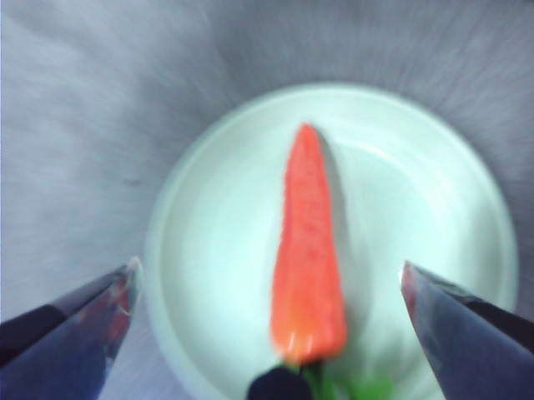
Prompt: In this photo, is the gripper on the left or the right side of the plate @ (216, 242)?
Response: Right

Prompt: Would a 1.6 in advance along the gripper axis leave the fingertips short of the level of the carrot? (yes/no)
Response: Yes

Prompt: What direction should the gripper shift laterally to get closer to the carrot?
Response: Right

